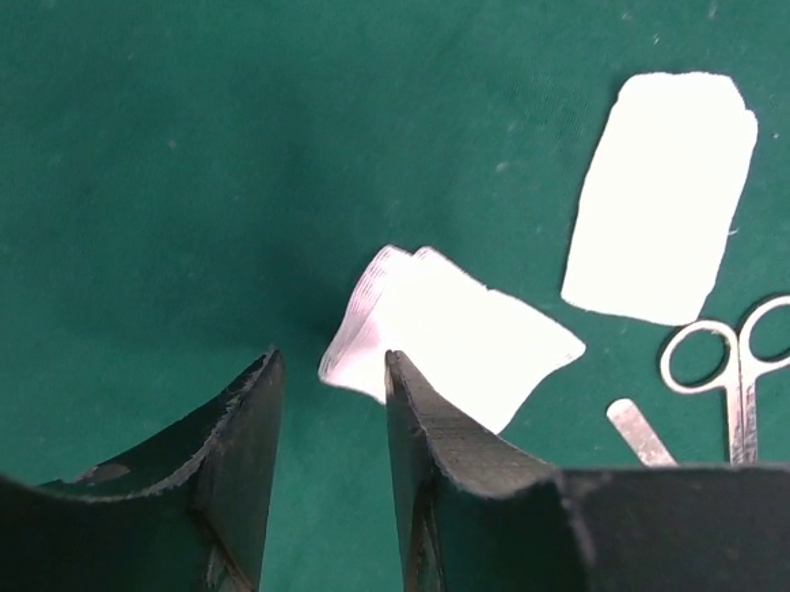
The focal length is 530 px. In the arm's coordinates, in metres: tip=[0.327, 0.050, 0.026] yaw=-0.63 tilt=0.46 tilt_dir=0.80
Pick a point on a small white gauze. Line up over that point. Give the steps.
Small white gauze: pixel (664, 181)
Going straight down, the gripper lands at: (333, 334)
Error right in the picture ≈ 0.095 m
Error up in the picture ≈ 0.047 m
Picture right, in the arm's axes = (cos(yaw), sin(yaw)) = (cos(-0.63), sin(-0.63)) = (0.808, -0.589)
Picture up, in the arm's axes = (-sin(yaw), cos(yaw)) = (0.589, 0.808)
Move = error right * picture right + error up * picture up = 0.095 * (0.808, -0.589) + 0.047 * (0.589, 0.808) = (0.104, -0.018) m
Target = tip + move = (0.327, 0.050) + (0.104, -0.018) = (0.431, 0.032) m
Distance to move = sqrt(0.104^2 + (-0.018)^2) = 0.106 m
Lined up to begin with (within 0.02 m)? 0.106 >= 0.02, so no
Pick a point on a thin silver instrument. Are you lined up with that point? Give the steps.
Thin silver instrument: pixel (622, 412)
Going straight down, the gripper lands at: (333, 334)
Error right in the picture ≈ 0.100 m
Error up in the picture ≈ -0.036 m
Picture right, in the arm's axes = (cos(yaw), sin(yaw)) = (cos(-0.63), sin(-0.63)) = (0.808, -0.589)
Picture up, in the arm's axes = (-sin(yaw), cos(yaw)) = (0.589, 0.808)
Move = error right * picture right + error up * picture up = 0.100 * (0.808, -0.589) + (-0.036) * (0.589, 0.808) = (0.060, -0.088) m
Target = tip + move = (0.327, 0.050) + (0.060, -0.088) = (0.387, -0.038) m
Distance to move = sqrt(0.060^2 + (-0.088)^2) = 0.107 m
Lined up (within 0.02 m)? 0.107 >= 0.02, so no
